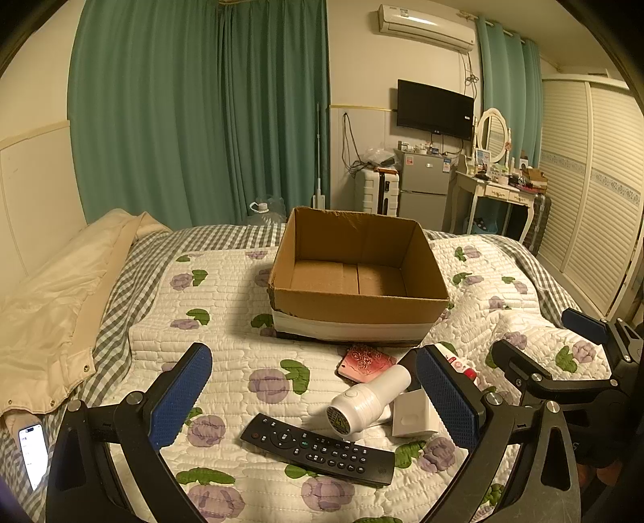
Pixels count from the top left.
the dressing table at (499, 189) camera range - 1.438 m
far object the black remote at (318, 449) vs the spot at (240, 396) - the spot at (240, 396)
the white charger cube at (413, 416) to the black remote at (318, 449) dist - 0.103 m
